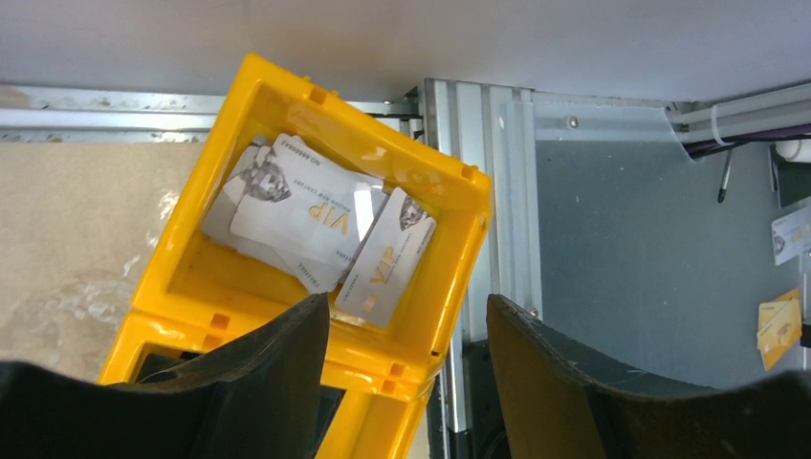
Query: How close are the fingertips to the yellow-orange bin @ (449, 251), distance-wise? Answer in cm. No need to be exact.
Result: 14 cm
